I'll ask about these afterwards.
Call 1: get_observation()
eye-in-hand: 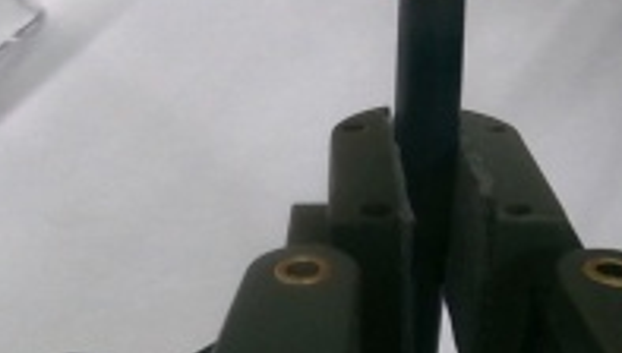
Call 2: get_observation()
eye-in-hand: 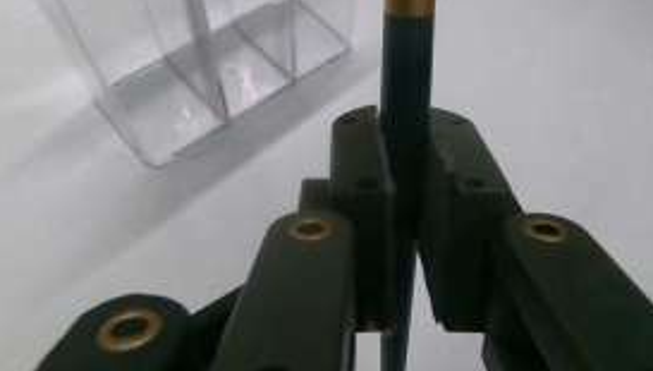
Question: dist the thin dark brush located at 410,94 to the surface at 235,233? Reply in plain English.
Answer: Roughly 15.0 centimeters in a straight line.

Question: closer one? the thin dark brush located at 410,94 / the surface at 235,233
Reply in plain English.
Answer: The thin dark brush located at 410,94, it seems.

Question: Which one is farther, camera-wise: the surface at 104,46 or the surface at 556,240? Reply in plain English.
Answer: Looks like the surface at 104,46.

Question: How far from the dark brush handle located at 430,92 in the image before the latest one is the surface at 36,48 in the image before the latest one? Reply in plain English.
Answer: Roughly 19.8 centimeters.

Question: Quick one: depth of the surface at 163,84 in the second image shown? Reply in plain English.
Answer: That's 21.4 centimeters.

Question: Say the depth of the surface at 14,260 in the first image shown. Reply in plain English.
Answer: I'd estimate 21.2 centimeters.

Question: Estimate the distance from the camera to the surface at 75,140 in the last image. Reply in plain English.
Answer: Estimated at 25.6 centimeters.

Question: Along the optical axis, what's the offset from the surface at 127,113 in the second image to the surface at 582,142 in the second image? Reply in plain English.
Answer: Roughly 4.5 centimeters farther from the camera.

